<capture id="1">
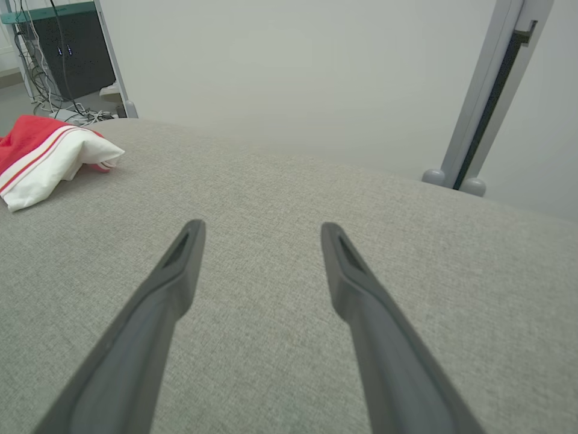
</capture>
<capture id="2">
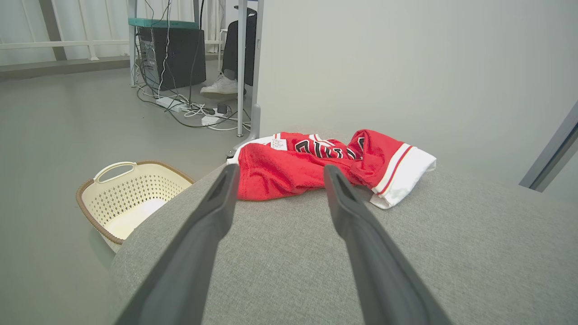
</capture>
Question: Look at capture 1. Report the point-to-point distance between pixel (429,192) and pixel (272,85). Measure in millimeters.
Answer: Just about 470 mm.

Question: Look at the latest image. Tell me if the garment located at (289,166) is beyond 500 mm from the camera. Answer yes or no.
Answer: no

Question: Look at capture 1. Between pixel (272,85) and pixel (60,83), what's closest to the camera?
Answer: Pixel (272,85), I think.

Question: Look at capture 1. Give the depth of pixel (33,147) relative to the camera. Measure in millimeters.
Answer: Roughly 289 mm.

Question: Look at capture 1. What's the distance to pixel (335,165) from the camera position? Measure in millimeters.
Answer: It's 379 mm away.

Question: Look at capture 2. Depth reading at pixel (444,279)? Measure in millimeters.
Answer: About 215 mm.

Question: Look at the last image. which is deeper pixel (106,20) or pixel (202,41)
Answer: It's pixel (106,20).

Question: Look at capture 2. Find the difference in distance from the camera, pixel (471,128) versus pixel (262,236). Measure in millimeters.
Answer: 394 mm behind.

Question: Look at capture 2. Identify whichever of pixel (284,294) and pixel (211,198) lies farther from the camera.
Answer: Pixel (284,294) is the farther one.

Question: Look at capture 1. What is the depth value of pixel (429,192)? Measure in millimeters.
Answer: Somewhere near 332 mm.

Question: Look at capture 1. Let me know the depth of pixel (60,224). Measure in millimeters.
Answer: It's about 263 mm away.

